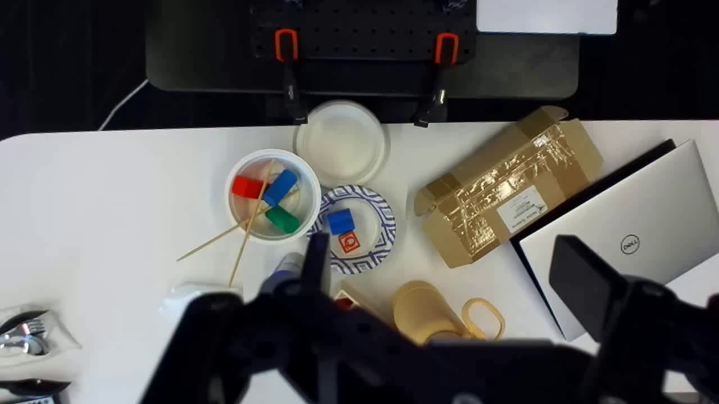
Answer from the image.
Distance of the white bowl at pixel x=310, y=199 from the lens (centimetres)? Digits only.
71.2

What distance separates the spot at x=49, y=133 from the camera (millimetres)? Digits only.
679

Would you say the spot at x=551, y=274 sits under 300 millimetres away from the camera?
yes

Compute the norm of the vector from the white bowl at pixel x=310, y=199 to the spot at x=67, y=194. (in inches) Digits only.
15.9

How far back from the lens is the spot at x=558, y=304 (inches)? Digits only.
28.7

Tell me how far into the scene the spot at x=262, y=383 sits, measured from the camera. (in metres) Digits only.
0.675

